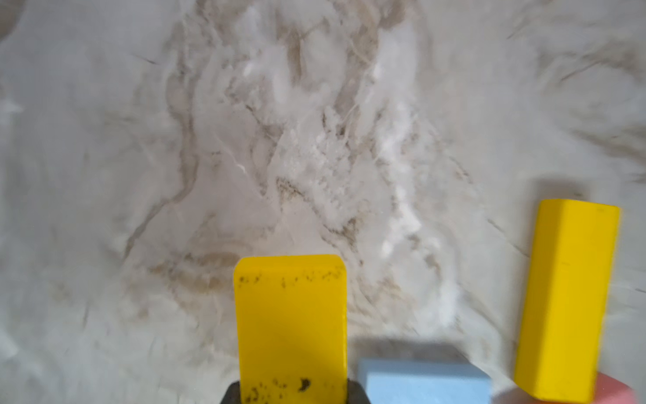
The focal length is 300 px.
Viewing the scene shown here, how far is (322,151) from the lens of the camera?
148 millimetres

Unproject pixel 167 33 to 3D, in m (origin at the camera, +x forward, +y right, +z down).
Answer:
(0.139, -0.074, -0.073)

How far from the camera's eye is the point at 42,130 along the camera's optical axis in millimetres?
129

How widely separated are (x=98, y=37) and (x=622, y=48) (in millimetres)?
258

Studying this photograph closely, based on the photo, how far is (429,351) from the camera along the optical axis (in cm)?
15.1

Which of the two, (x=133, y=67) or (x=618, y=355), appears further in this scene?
(x=618, y=355)

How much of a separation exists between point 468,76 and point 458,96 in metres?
0.010

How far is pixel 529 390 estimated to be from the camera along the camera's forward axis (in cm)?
14.5

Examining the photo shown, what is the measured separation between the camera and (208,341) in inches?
5.29

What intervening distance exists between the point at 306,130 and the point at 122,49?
0.092 metres

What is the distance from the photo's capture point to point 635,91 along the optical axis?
0.174 metres

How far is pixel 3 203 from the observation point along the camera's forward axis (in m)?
0.124

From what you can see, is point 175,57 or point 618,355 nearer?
point 175,57

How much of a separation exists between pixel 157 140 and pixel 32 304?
0.094 m

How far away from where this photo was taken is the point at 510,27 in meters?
0.165

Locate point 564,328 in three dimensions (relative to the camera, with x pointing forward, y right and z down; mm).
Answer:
(146, 113, 56)

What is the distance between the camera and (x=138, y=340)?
13.0 cm

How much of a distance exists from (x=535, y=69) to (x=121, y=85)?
20.3 centimetres

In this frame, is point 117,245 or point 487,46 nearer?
point 117,245

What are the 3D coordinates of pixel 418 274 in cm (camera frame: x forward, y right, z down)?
(15.2, 4.7, 3.5)

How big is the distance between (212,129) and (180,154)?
19 millimetres
